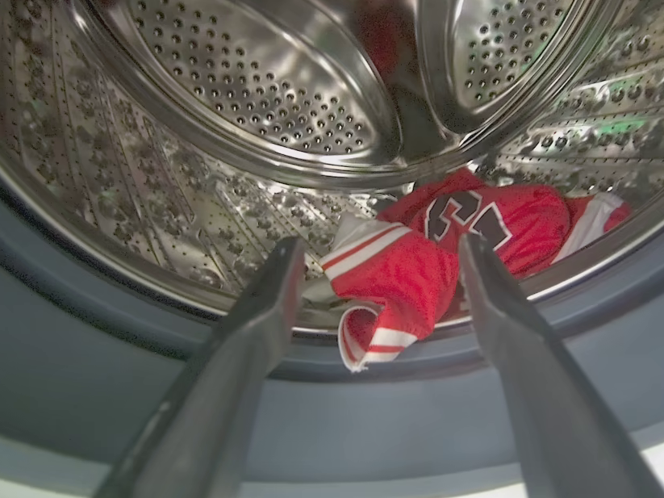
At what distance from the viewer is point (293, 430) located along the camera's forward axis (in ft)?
0.632

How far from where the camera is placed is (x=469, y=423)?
0.650 ft

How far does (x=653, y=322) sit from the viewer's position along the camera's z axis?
0.600 ft

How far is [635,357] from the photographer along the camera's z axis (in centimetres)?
18.1

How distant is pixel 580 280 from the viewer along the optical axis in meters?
0.231

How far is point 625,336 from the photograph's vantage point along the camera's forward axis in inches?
7.46

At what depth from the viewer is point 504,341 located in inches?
3.01

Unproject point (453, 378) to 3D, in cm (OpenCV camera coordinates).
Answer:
(6.8, 7.3, 22.1)

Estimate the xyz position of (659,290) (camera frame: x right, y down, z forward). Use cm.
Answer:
(17.3, 2.3, 18.9)

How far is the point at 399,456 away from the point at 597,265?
6.49 inches

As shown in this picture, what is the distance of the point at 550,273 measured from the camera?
0.824ft

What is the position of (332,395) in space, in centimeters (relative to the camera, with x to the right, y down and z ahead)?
(0.0, 7.5, 21.0)

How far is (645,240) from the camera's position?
0.712ft
